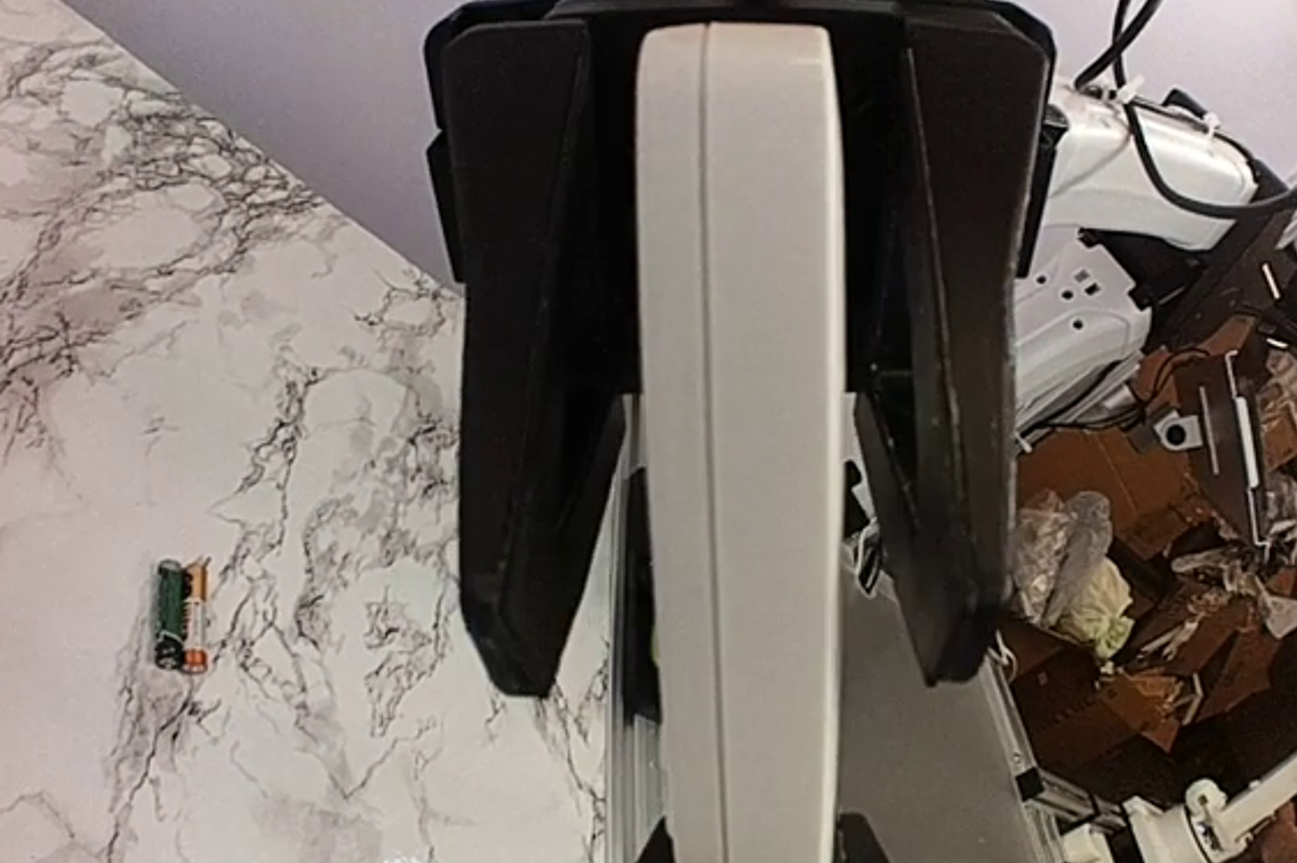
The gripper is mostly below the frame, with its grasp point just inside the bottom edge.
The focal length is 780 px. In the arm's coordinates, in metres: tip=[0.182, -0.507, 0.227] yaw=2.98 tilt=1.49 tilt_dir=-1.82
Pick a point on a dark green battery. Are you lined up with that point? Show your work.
Dark green battery: pixel (171, 589)
Where the gripper would land if it went straight down: below the image
Error right in the image ~ -0.107 m
Error up in the image ~ 0.119 m
Image right, in the arm's axes = (cos(yaw), sin(yaw)) = (cos(2.98), sin(2.98)) = (-0.987, 0.161)
Image up, in the arm's axes = (-sin(yaw), cos(yaw)) = (-0.161, -0.987)
Move = error right * image right + error up * image up = -0.107 * (-0.987, 0.161) + 0.119 * (-0.161, -0.987) = (0.086, -0.135) m
Target = tip + move = (0.182, -0.507) + (0.086, -0.135) = (0.268, -0.642) m
Distance to move = sqrt(0.086**2 + (-0.135)**2) = 0.160 m
Lined up (within 0.02 m)? 0.160 >= 0.02, so no
